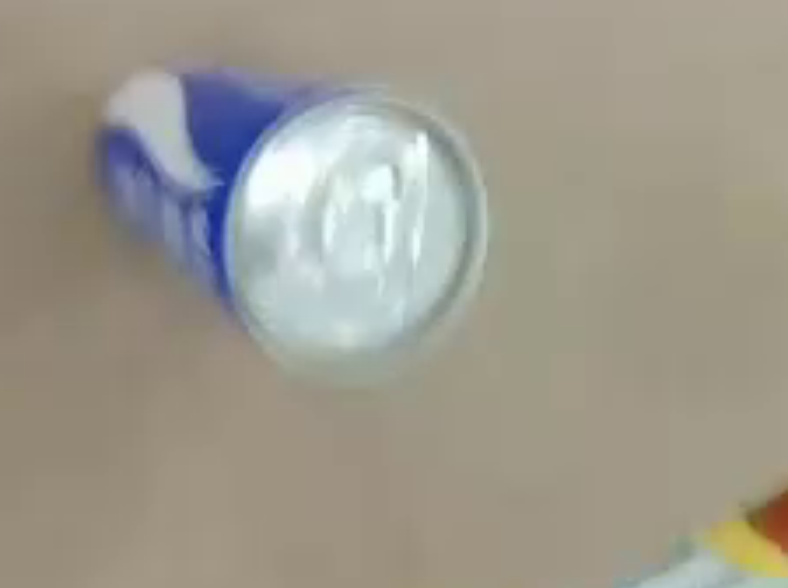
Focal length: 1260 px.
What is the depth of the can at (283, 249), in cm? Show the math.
Physical size ≈ 4.9 cm
Opposite edges: (269, 348), (307, 85)
Size in pixels = √((307 - 269)² + (348 - 85)²) = 266 px
Distance = focal length · physical size / size in pixels = 1260 · 4.9 / 266 = 23.2 cm
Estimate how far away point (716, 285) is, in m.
0.445
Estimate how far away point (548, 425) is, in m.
0.424
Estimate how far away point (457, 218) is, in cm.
24.2
